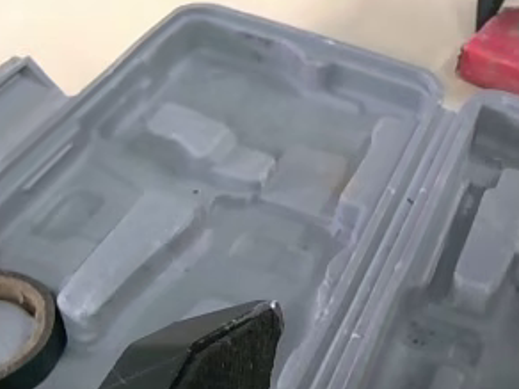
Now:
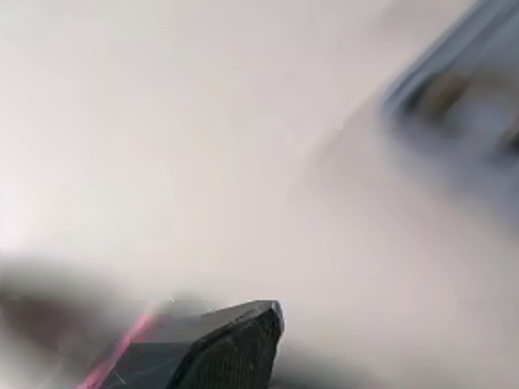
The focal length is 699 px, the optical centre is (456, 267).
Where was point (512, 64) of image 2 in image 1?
[35, 255]
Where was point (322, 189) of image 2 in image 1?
out of view
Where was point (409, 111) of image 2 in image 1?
out of view
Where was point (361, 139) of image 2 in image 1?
out of view
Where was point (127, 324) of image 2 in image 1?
out of view
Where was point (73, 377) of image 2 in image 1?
out of view
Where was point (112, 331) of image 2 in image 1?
out of view
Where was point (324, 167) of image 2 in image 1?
out of view
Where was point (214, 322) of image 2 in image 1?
on the gripper
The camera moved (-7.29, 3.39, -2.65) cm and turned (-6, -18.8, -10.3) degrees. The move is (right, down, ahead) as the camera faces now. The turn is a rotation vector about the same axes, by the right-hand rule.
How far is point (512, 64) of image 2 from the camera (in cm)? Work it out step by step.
Same point in image 1: (35, 255)
Lens distortion: too large to triangulate
Estimated depth ≈ 27.0 cm
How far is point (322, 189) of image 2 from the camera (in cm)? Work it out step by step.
Same point in image 1: out of view, so can't triangulate
Estimated depth ≈ 24.1 cm
